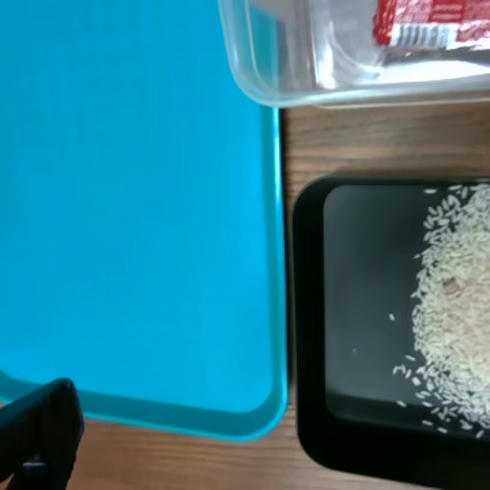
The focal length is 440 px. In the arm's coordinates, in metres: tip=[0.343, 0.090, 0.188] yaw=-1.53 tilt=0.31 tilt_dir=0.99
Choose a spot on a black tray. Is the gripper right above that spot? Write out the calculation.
Black tray: at (357, 215)
Going straight down, the gripper lands at: (368, 226)
Gap right in the image ≈ -0.007 m
Gap up in the image ≈ 0.006 m
Image right, in the arm's axes = (cos(yaw), sin(yaw)) = (cos(-1.53), sin(-1.53)) = (0.041, -0.999)
Image up, in the arm's axes = (-sin(yaw), cos(yaw)) = (0.999, 0.041)
Move = gap right * image right + gap up * image up = -0.007 * (0.041, -0.999) + 0.006 * (0.999, 0.041) = (0.006, 0.007) m
New position = tip + move = (0.343, 0.090) + (0.006, 0.007) = (0.349, 0.097) m
Length of the move = sqrt(0.006^2 + 0.007^2) = 0.009 m
Lined up (within 0.02 m)? 0.009 < 0.02, so yes
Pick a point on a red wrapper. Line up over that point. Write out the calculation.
Red wrapper: at (436, 25)
Going straight down, the gripper lands at: (368, 226)
Gap right in the image ≈ 0.031 m
Gap up in the image ≈ 0.110 m
Image right, in the arm's axes = (cos(yaw), sin(yaw)) = (cos(-1.53), sin(-1.53)) = (0.041, -0.999)
Image up, in the arm's axes = (-sin(yaw), cos(yaw)) = (0.999, 0.041)
Move = gap right * image right + gap up * image up = 0.031 * (0.041, -0.999) + 0.110 * (0.999, 0.041) = (0.111, -0.026) m
New position = tip + move = (0.343, 0.090) + (0.111, -0.026) = (0.454, 0.064) m
Length of the move = sqrt(0.111^2 + (-0.026)^2) = 0.114 m
Lined up to begin with (within 0.02 m)? 0.114 >= 0.02, so no
